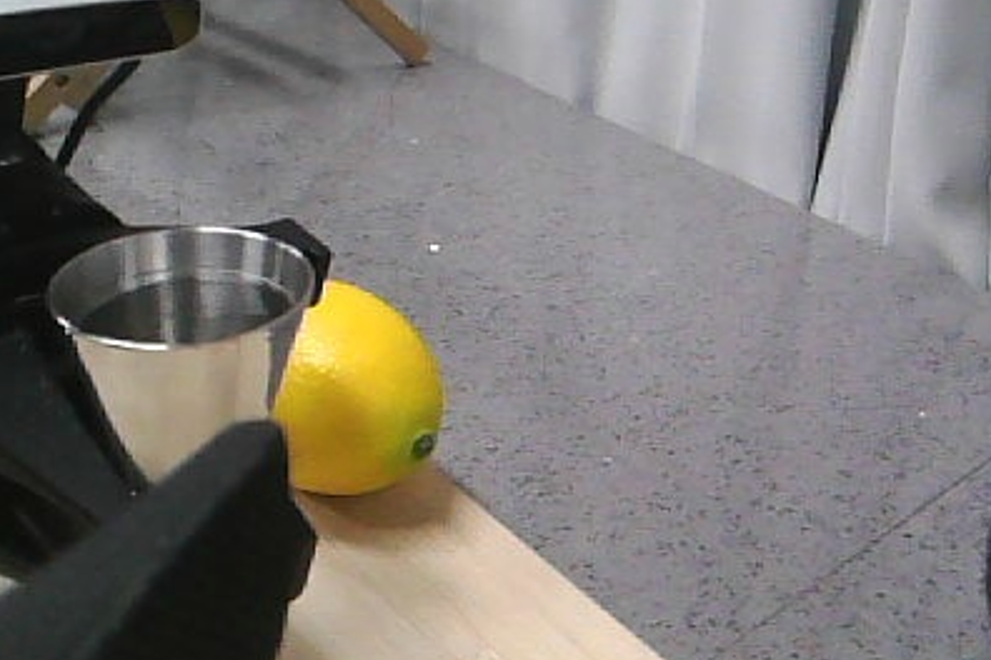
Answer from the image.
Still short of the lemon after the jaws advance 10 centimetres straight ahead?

yes

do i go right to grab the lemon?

no

